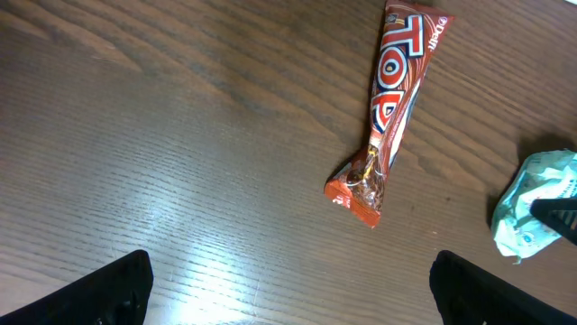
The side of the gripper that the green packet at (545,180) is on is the right.
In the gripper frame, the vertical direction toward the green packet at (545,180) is down.
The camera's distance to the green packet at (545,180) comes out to 274 millimetres.
